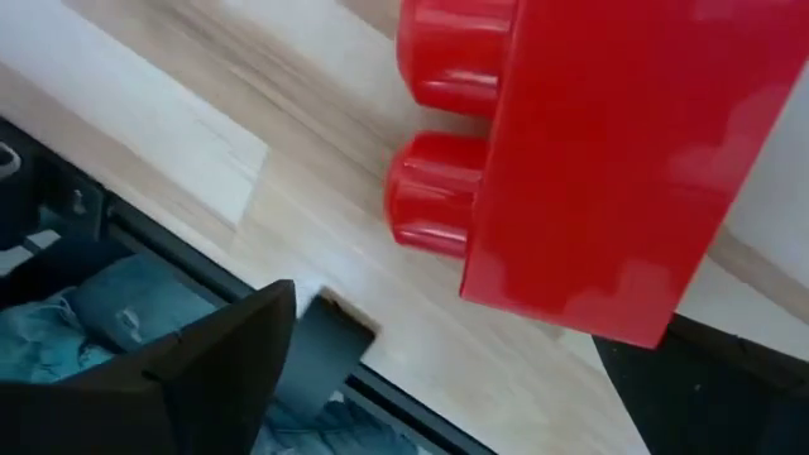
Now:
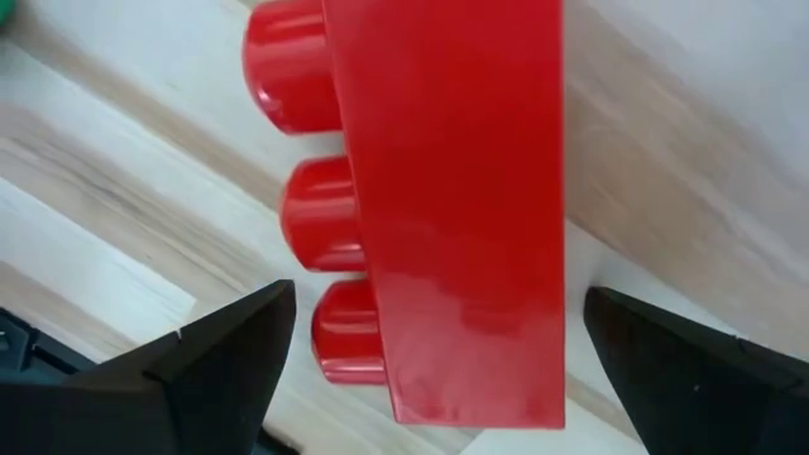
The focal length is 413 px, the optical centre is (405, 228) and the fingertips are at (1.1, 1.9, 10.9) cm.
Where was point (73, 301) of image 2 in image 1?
[146, 158]
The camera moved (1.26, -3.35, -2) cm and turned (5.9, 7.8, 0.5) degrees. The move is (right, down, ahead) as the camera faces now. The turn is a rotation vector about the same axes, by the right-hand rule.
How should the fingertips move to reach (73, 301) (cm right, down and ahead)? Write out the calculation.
Match in image 1: (146, 158)
Lens distortion: small
With the camera's turn undone = (146, 158) rotated by (-5.9, -7.8, -0.5) degrees = (63, 199)
Parallax in y = 199 - 301 = -102 px
Pixels from centre = 199 - 228 = -29 px
Depth = (focal length · move down - pixels from centre · move ahead) / parallax = (413 · (-3.35) - (-29) · (-2)) / (-102) = (-1383.55 - 58) / (-102) = -1441.55 / (-102) = 14.1 cm
Right of the camera ≈ -11.5 cm
Down from the camera ≈ 2.5 cm
Offset = (right, down, depth) - fingertips = (-11.5, 2.5, 14.1) - (1.1, 1.9, 10.9) = (-12.6, 0.6, 3.2) cm
Between the fingers? no
